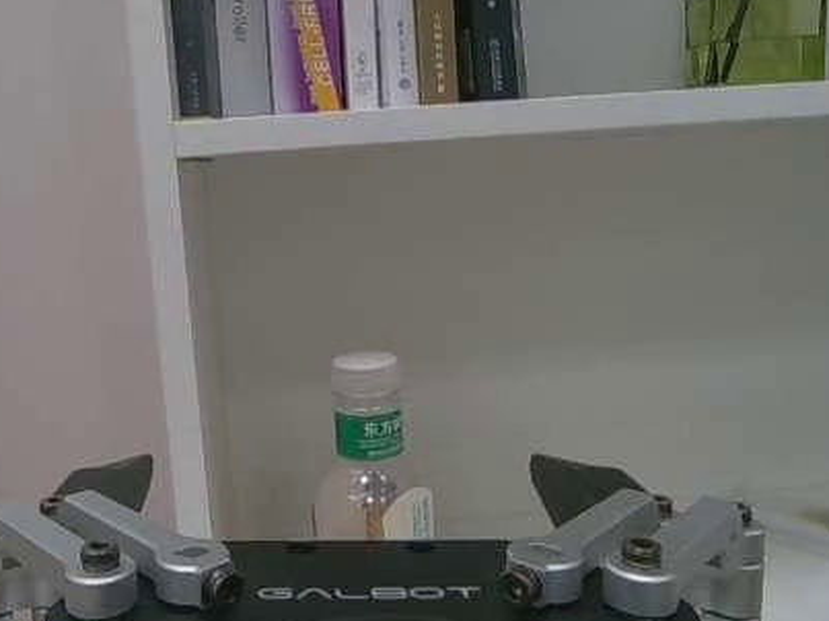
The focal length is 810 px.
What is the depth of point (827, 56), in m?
0.673
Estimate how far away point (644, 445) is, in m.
0.711
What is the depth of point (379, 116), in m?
0.417
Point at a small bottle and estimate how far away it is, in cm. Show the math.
Pixel: (354, 498)
Opposite edges: (336, 443), (402, 451)
Apparent size = sqrt((402 - 336)^2 + (451 - 443)^2) = 66 px
Physical size: about 3.8 cm
Depth = focal length * physical size / apparent size = 810 * 3.8 / 66 = 46.6 cm
